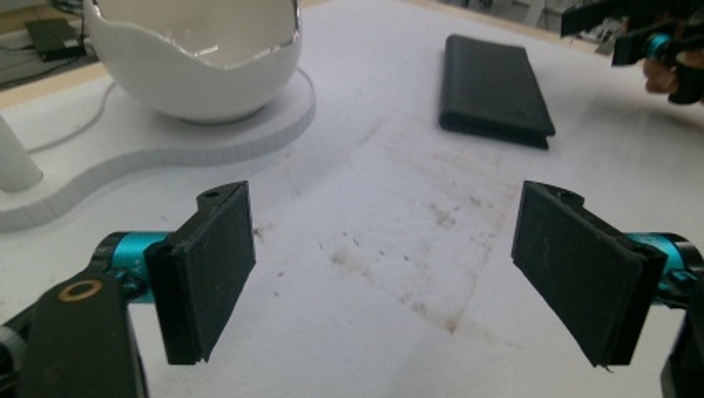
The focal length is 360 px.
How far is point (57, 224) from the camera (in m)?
0.20
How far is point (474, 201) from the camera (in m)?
0.25
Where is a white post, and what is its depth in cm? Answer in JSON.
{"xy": [20, 173], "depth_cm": 20.2}
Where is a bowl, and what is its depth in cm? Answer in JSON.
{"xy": [195, 62], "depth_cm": 20.6}
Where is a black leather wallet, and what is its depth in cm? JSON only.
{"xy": [492, 105], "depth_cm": 30.9}
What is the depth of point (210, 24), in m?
0.29
